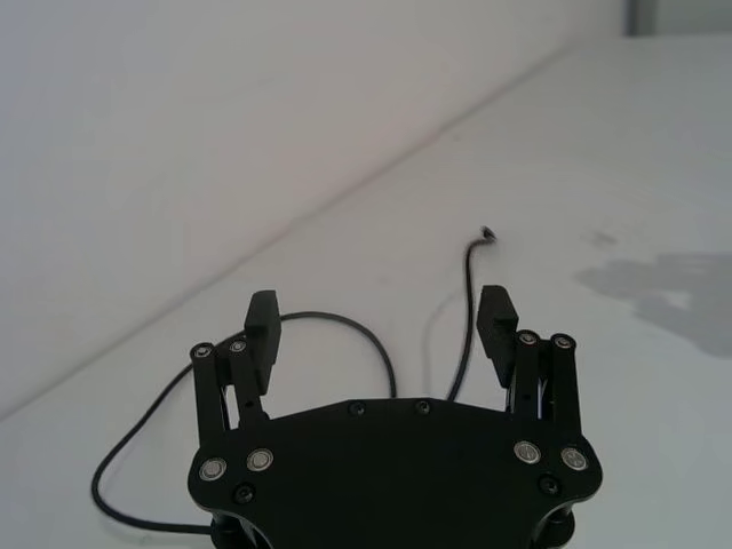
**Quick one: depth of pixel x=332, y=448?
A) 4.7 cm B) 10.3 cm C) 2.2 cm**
B)

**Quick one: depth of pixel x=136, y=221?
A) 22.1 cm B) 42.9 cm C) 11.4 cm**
B)

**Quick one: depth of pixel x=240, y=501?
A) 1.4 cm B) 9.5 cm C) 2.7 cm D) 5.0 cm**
B)

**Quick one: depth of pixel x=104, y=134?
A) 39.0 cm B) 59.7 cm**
A)

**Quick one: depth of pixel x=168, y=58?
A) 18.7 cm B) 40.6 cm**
B)

